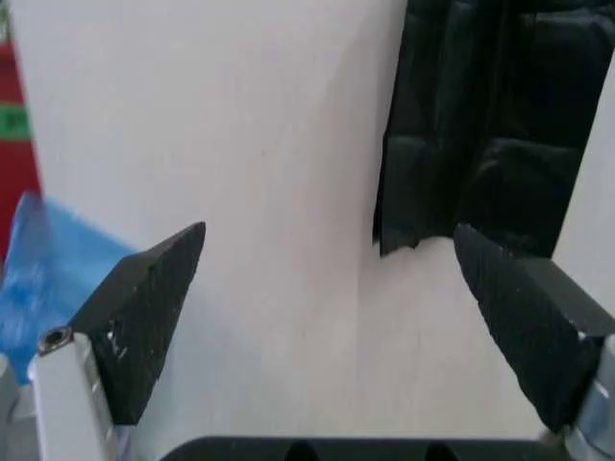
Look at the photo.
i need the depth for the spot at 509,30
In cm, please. 37.7 centimetres.
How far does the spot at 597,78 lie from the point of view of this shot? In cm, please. 37.7 centimetres.
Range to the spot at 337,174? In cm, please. 44.4 centimetres.
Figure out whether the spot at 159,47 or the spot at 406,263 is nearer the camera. The spot at 159,47.
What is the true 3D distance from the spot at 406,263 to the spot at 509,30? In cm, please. 26.9 centimetres.
